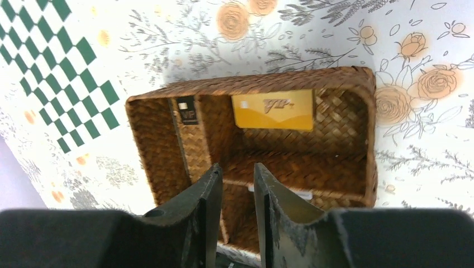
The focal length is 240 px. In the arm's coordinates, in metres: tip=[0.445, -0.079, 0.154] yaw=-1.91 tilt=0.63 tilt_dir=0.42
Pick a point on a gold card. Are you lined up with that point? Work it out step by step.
Gold card: pixel (275, 110)
Spot straight below the gripper: (292, 109)
Error right in the image ≈ -0.019 m
Error up in the image ≈ -0.004 m
Image right, in the arm's axes = (cos(yaw), sin(yaw)) = (cos(-1.91), sin(-1.91)) = (-0.333, -0.943)
Image up, in the arm's axes = (-sin(yaw), cos(yaw)) = (0.943, -0.333)
Move = error right × image right + error up × image up = -0.019 × (-0.333, -0.943) + (-0.004) × (0.943, -0.333) = (0.003, 0.019) m
Goal = tip + move = (0.445, -0.079) + (0.003, 0.019) = (0.448, -0.060) m
Distance to move = √(0.003² + 0.019²) = 0.019 m
Lined up (within 0.02 m)? 0.019 < 0.02, so yes
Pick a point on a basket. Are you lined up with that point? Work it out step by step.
Basket: pixel (320, 160)
Spot straight below the gripper: (292, 109)
Error right in the image ≈ 0.034 m
Error up in the image ≈ -0.056 m
Image right, in the arm's axes = (cos(yaw), sin(yaw)) = (cos(-1.91), sin(-1.91)) = (-0.333, -0.943)
Image up, in the arm's axes = (-sin(yaw), cos(yaw)) = (0.943, -0.333)
Move = error right × image right + error up × image up = 0.034 × (-0.333, -0.943) + (-0.056) × (0.943, -0.333) = (-0.064, -0.013) m
Goal = tip + move = (0.445, -0.079) + (-0.064, -0.013) = (0.381, -0.092) m
Distance to move = √((-0.064)² + (-0.013)²) = 0.065 m
Lined up (within 0.02 m)? 0.065 ≥ 0.02, so no
